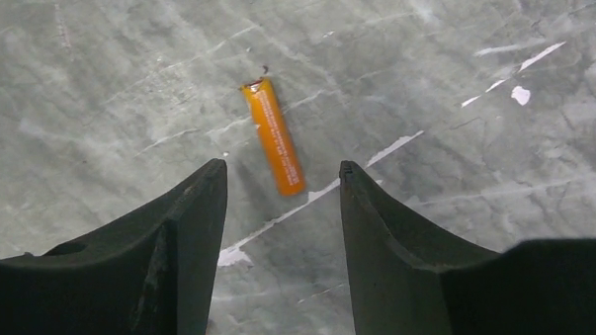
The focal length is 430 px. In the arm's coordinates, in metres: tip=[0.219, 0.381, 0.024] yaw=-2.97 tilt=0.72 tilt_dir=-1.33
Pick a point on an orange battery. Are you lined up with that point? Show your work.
Orange battery: at (259, 92)
Spot straight below the gripper: (284, 159)
Gap right in the image ≈ -0.009 m
Gap up in the image ≈ 0.026 m
Image right, in the arm's axes = (cos(yaw), sin(yaw)) = (cos(-2.97), sin(-2.97)) = (-0.985, -0.171)
Image up, in the arm's axes = (-sin(yaw), cos(yaw)) = (0.171, -0.985)
Move = gap right · image right + gap up · image up = -0.009 · (-0.985, -0.171) + 0.026 · (0.171, -0.985) = (0.013, -0.024) m
New position = tip + move = (0.219, 0.381) + (0.013, -0.024) = (0.232, 0.357) m
Length of the move = √(0.013² + (-0.024)²) = 0.027 m
Lined up (within 0.02 m)? 0.027 ≥ 0.02, so no
